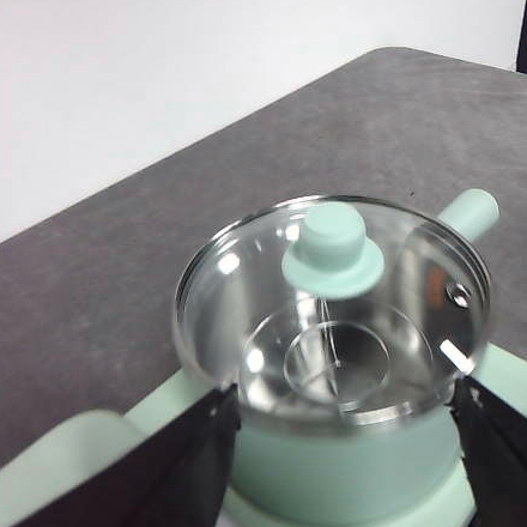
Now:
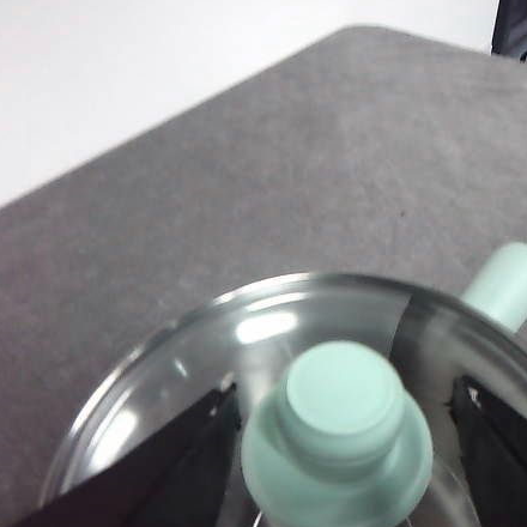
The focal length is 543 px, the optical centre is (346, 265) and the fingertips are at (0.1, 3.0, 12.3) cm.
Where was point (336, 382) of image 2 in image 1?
[331, 217]
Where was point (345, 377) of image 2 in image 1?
[336, 216]
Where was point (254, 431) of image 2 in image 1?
[288, 254]
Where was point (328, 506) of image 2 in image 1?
[325, 280]
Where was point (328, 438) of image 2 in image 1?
[324, 237]
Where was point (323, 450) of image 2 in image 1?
[322, 247]
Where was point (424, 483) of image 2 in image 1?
[379, 278]
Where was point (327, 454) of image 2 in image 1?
[324, 248]
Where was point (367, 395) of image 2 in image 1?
[346, 224]
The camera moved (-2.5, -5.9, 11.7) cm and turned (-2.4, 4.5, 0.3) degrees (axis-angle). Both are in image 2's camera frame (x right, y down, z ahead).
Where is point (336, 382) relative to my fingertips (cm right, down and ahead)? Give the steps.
Match in image 1: (331, 217)
Lens distortion: small
With the camera's turn undone = (331, 217) rotated by (2.4, -4.5, -0.3) degrees = (288, 194)
Shift in y = 194 - 382 = -188 px
Pixels from centre = 194 - 265 = -71 px
Depth = (focal length * move down - pixels from centre * move ahead) / shift = (543 * (-5.9) - (-71) * 11.7) / (-188) = (-3203.7 - (-830.7)) / (-188) = -2373 / (-188) = 12.6 cm
Right of the camera = (x - centre x) * depth / focal length = (336 - 346) * 12.6 / 543 = -0.2 cm
Down from the camera = (y - centre y) * depth / focal length = (382 - 265) * 12.6 / 543 = 2.7 cm
From the fingertips = (right, down, depth) - fingertips = (-0.2, 2.7, 12.6) - (0.1, 3.0, 12.3) = (-0.3, -0.3, 0.3) cm
Between the fingers? yes
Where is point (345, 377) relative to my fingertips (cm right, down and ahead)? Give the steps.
Match in image 1: (336, 216)
Lens distortion: small
With the camera's turn undone = (336, 216) rotated by (2.4, -4.5, -0.3) degrees = (293, 193)
Shift in y = 193 - 377 = -184 px
Pixels from centre = 193 - 265 = -72 px
Depth = (focal length * move down - pixels from centre * move ahead) / shift = (543 * (-5.9) - (-72) * 11.7) / (-184) = (-3203.7 - (-842.4)) / (-184) = -2361.3 / (-184) = 12.8 cm
Right of the camera = (x - centre x) * depth / focal length = (345 - 346) * 12.8 / 543 = 0.0 cm
Down from the camera = (y - centre y) * depth / focal length = (377 - 265) * 12.8 / 543 = 2.6 cm
From the fingertips = (right, down, depth) - fingertips = (0.0, 2.6, 12.8) - (0.1, 3.0, 12.3) = (-0.1, -0.4, 0.5) cm
Between the fingers? maybe
